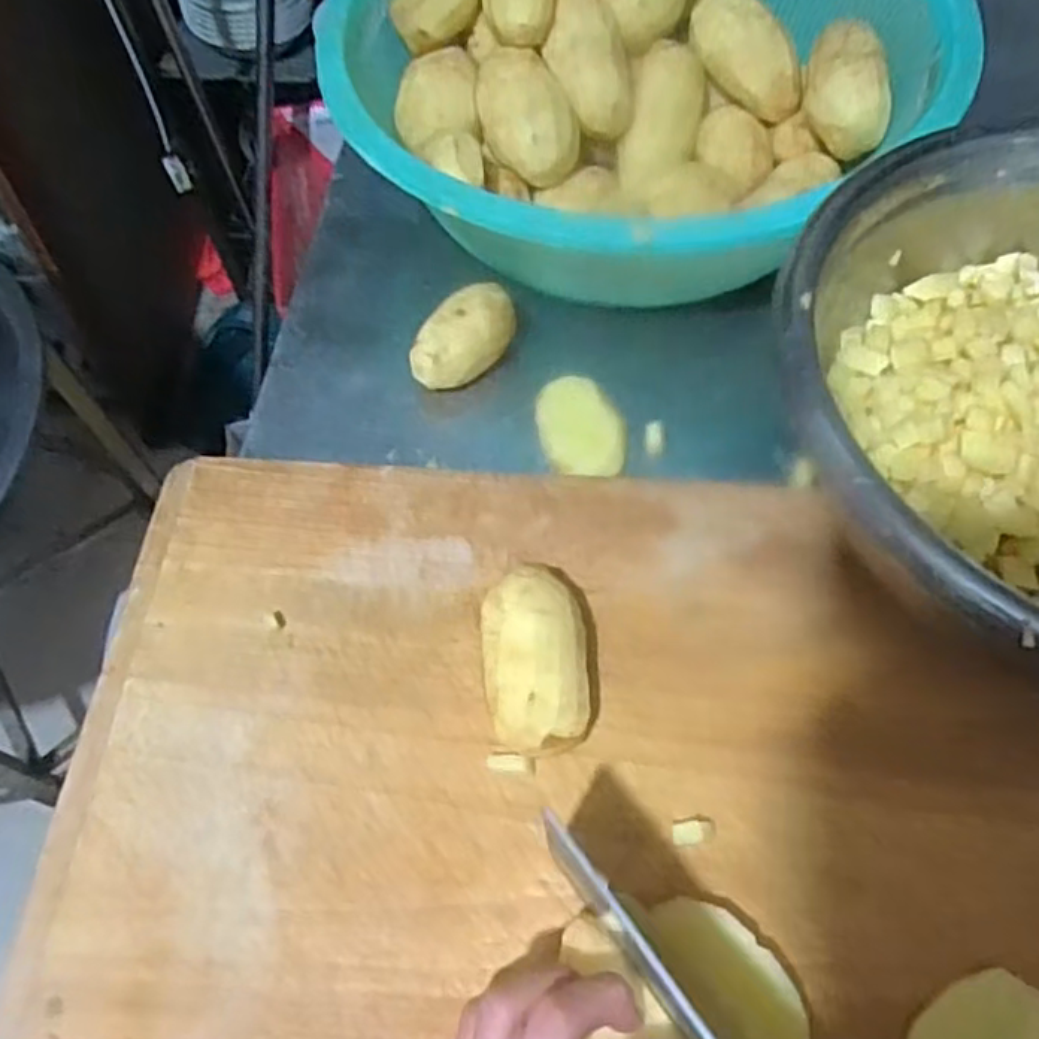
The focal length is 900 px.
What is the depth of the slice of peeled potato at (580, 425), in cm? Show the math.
Opposite edges: (578, 375), (578, 476)
Real size ≈ 6.0 cm
Size in pixels = 476 - 375 = 101 px
Distance = focal length · real size / size in pixels = 900 · 6.0 / 101 = 53.5 cm
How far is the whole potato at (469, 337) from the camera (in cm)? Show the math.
Opposite edges: (417, 383), (508, 292)
Real size ≈ 7.8 cm
Size in pixels = √((508 - 417)² + (383 - 292)²) = 129 px
Distance = focal length · real size / size in pixels = 900 · 7.8 / 129 = 54.4 cm
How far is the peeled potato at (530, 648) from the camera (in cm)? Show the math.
Opposite edges: (525, 564), (538, 753)
Real size ≈ 9.1 cm
Size in pixels = √((538 - 525)² + (753 - 564)²) = 189 px
Distance = focal length · real size / size in pixels = 900 · 9.1 / 189 = 43.3 cm
